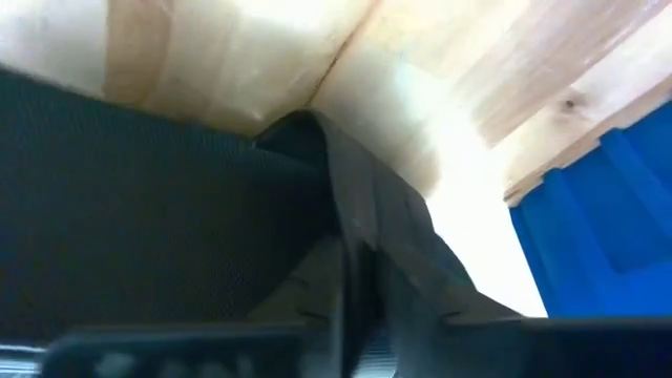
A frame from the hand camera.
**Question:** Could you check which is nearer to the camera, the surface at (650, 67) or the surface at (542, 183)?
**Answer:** surface at (650, 67)

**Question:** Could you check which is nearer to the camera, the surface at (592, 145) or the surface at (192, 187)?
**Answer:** surface at (192, 187)

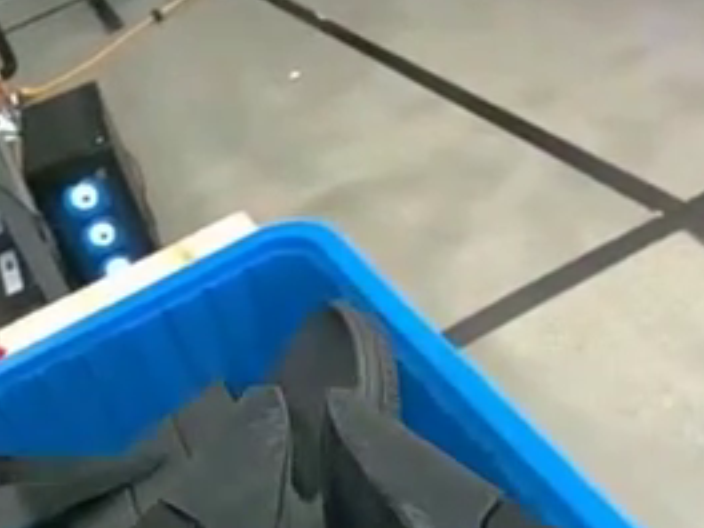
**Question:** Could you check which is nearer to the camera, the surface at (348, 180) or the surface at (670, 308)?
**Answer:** surface at (670, 308)

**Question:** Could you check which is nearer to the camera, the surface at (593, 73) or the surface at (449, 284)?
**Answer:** surface at (449, 284)

